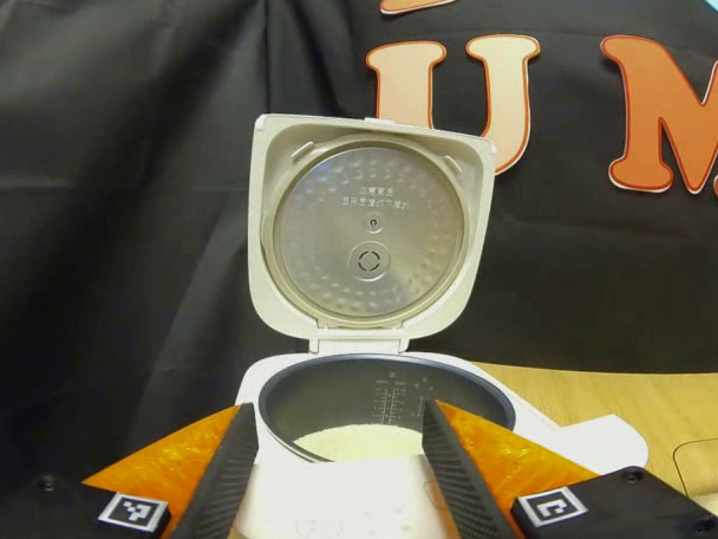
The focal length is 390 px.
Q: Is pixel (255,391) further back in the scene than pixel (391,432)?
A: No
Q: Say how far pixel (369,76) is from pixel (391,432). No need to be exact.
A: Measured in 3D, the distance from pixel (369,76) to pixel (391,432) is 78 centimeters.
Q: From this vantage point, how far off is pixel (380,255)? No need to be exact.
A: Pixel (380,255) appears at a camera distance of 38 centimeters.
Q: Does pixel (359,268) appear closer to the camera than pixel (369,76) in this picture?
A: Yes
Q: Please report the distance between the lens and pixel (524,235). No need to be exact.
A: In this image, the depth of pixel (524,235) is roughly 63 centimeters.
Q: What's the distance between pixel (255,391) and pixel (524,235)? No need to be exact.
A: Going straight from pixel (255,391) to pixel (524,235) covers 55 centimeters.
Q: Roughly how far is pixel (92,150) from pixel (380,255) in the actual scene? No need to be exact.
A: Measured in 3D, the distance from pixel (92,150) to pixel (380,255) is 52 centimeters.
